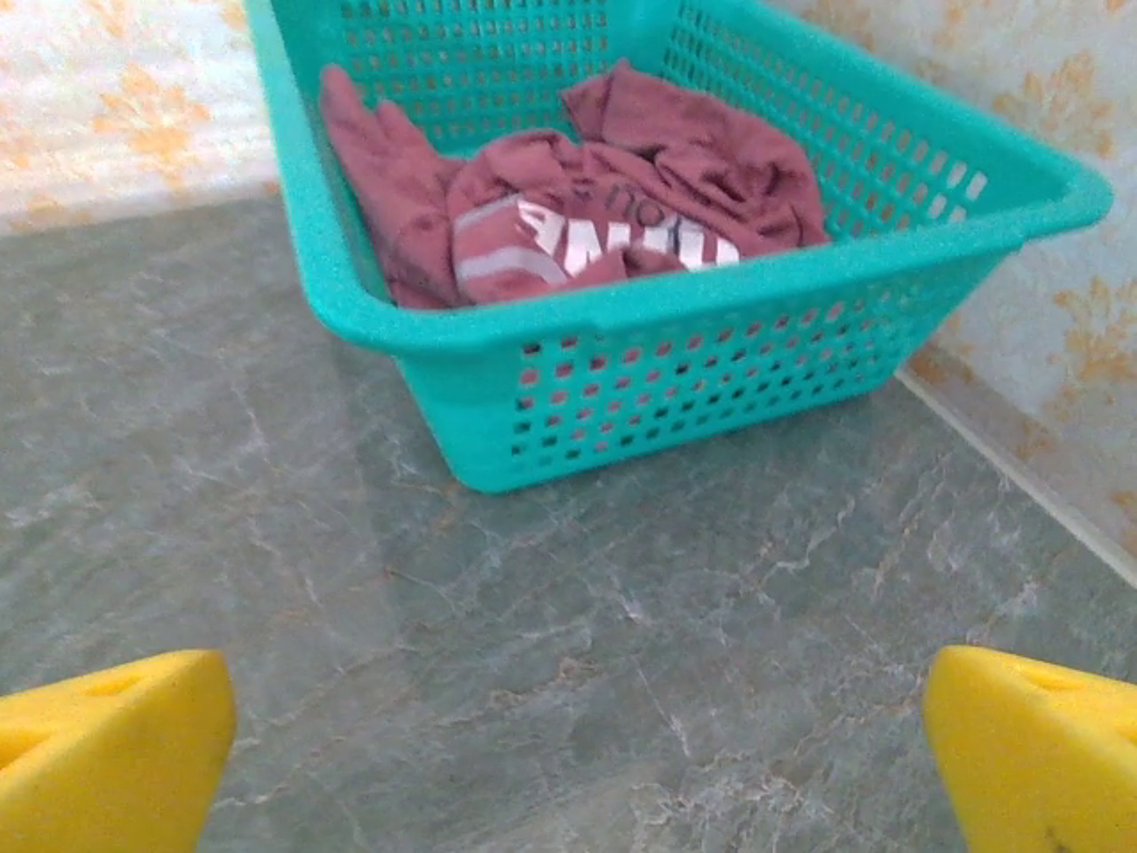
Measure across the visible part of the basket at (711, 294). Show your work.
True span ~ 20.5 cm
Edge pixels: (294, 247), (1020, 247)
Span in the image = 1020 - 294 = 726 px
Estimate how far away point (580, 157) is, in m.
0.37
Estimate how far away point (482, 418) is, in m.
0.20
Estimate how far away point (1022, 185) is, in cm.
24.6
